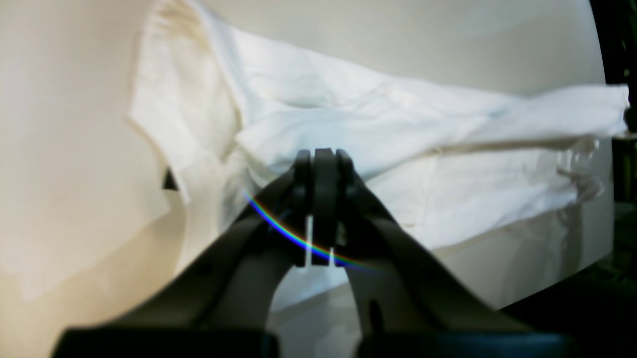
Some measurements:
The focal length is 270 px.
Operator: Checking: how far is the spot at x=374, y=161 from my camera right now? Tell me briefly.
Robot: About 21.3 cm.
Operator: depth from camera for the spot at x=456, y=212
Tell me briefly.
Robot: Maybe 27.7 cm.
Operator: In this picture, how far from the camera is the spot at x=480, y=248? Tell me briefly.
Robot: About 31.5 cm.
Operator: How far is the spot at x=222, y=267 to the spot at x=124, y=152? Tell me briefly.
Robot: It's about 14.8 cm.
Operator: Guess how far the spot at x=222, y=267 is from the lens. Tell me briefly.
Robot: Roughly 6.4 cm.
